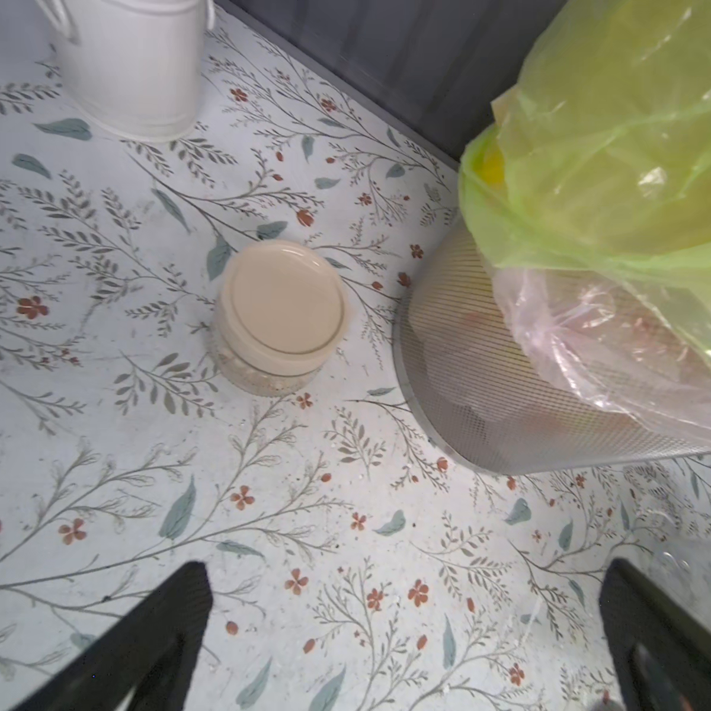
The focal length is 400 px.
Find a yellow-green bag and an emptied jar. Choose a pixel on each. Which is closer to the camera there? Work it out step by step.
Yellow-green bag: pixel (694, 159), depth ≈ 12.5 cm
Emptied jar: pixel (283, 309), depth ≈ 24.0 cm
Depths: 12.5 < 24.0
Closer: yellow-green bag
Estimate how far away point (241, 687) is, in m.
0.229
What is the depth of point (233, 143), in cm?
34.9
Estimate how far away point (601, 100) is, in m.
0.140
